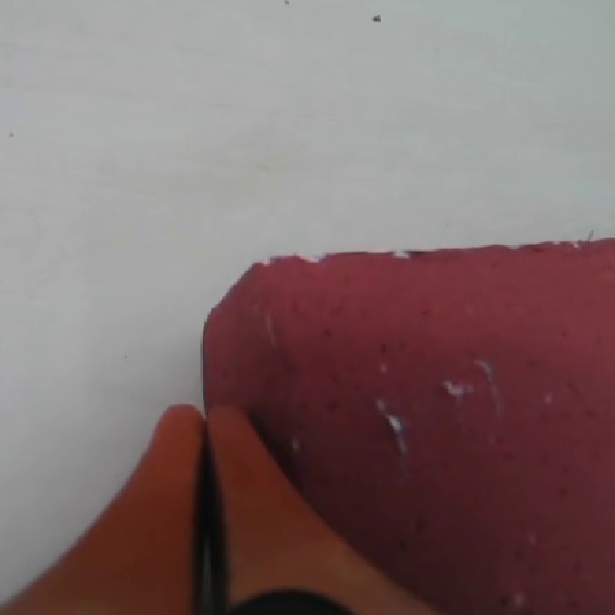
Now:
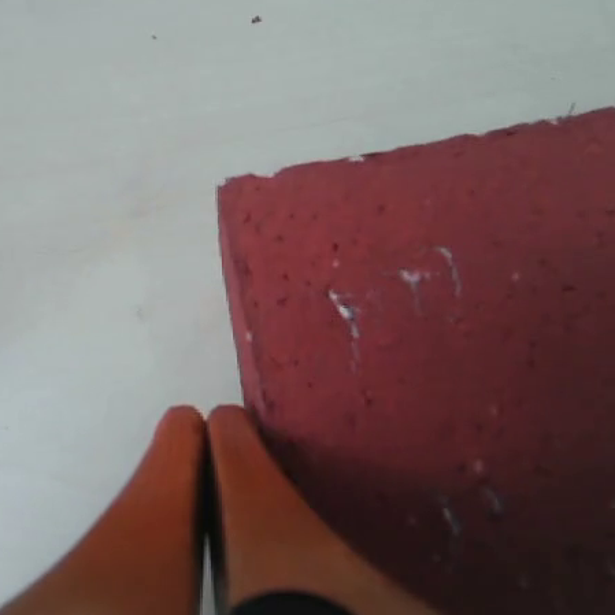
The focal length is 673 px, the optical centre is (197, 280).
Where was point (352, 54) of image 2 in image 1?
[438, 75]
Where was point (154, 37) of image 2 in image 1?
[271, 2]
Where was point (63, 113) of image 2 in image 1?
[183, 45]
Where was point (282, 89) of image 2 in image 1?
[382, 87]
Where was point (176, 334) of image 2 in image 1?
hidden
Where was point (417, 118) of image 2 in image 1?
[485, 146]
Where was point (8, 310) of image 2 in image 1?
[119, 231]
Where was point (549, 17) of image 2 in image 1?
[579, 94]
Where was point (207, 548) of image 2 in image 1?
on the gripper
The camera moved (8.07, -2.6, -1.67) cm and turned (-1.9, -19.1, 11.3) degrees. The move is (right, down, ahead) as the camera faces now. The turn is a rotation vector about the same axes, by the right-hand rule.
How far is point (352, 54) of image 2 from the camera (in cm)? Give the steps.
In image 1: (438, 75)
Lens distortion: small
Without the rotation = (438, 75) rotated by (1.9, 19.1, -11.3) degrees = (680, -70)
Disparity in x = 680 − 352 = 328 px
Pixels from centre = 680 − 197 = 483 px
Depth = (focal length × move right − pixels from centre × move ahead) ÷ disparity = (673 × 8.07 − 483 × (-1.67)) ÷ 328 = (5431.11 − (-806.61)) ÷ 328 = 6237.72 ÷ 328 = 19.0 cm
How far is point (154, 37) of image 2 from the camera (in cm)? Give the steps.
In image 1: (271, 2)
Lens distortion: small
Without the rotation = (271, 2) rotated by (1.9, 19.1, -11.3) degrees = (450, -83)
Disparity in x = 450 − 154 = 296 px
Pixels from centre = 450 − 197 = 253 px
Depth = (focal length × move right − pixels from centre × move ahead) ÷ disparity = (673 × 8.07 − 253 × (-1.67)) ÷ 296 = (5431.11 − (-422.51)) ÷ 296 = 5853.62 ÷ 296 = 19.8 cm
